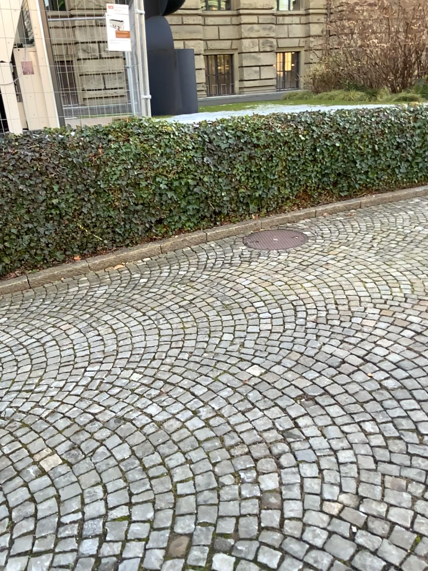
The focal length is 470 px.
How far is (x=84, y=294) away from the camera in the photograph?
4547 millimetres

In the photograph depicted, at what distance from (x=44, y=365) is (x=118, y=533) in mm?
1699

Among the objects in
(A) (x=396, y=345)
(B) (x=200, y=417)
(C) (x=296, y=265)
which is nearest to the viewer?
(B) (x=200, y=417)

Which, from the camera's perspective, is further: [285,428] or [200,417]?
[200,417]

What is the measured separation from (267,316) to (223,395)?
1.04 metres

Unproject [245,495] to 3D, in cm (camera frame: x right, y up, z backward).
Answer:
(14, -96, -210)

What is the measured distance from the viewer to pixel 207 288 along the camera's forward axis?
4.39m

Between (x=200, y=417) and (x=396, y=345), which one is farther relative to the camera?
(x=396, y=345)

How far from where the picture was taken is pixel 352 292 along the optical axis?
4.01 meters

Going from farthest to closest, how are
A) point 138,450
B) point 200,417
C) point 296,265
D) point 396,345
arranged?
point 296,265 → point 396,345 → point 200,417 → point 138,450

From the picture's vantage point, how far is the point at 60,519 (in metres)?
2.08

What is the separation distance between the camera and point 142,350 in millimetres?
3455

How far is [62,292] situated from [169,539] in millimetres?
3188

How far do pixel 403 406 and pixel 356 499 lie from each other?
0.77 m

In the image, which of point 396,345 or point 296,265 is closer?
point 396,345

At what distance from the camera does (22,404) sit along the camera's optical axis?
298 centimetres

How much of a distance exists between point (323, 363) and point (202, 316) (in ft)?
3.75

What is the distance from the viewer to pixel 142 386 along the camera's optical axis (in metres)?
3.04

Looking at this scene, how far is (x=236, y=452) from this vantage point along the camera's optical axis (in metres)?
2.38

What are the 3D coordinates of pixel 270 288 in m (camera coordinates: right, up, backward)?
(0.51, -0.08, -4.25)

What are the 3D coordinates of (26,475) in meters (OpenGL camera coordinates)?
(-0.94, -0.99, -2.38)

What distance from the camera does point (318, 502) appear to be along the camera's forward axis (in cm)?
203

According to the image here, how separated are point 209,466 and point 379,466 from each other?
802 millimetres
